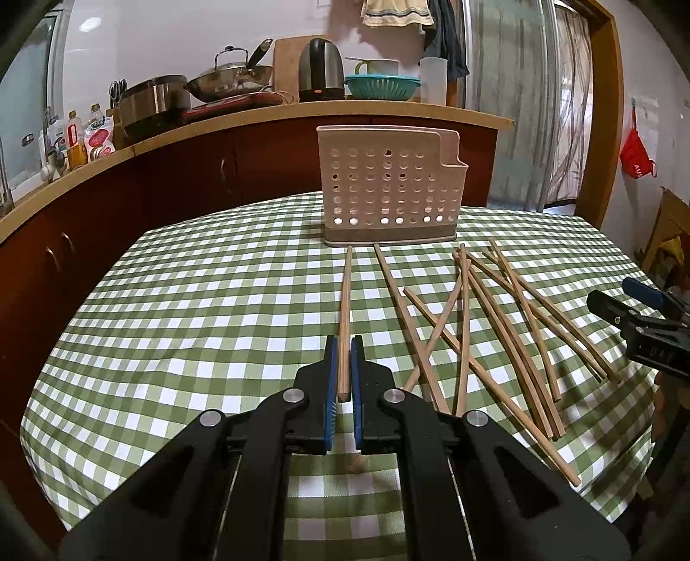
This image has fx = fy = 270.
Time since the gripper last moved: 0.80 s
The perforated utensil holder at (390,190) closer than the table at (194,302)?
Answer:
no
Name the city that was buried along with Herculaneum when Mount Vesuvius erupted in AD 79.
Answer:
The city was Pompeii.
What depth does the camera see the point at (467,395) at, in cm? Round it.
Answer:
16
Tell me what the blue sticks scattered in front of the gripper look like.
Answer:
The scattered sticks are brown, not blue, and they are long and thin.
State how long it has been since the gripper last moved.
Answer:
0.80 s
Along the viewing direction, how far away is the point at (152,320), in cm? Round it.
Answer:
23
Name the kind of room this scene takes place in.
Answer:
It takes place in a kitchen.
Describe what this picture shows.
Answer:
A gripper holds a thin wooden stick above a checkered table in a kitchen, with more sticks scattered nearby and a perforated plastic holder behind them.
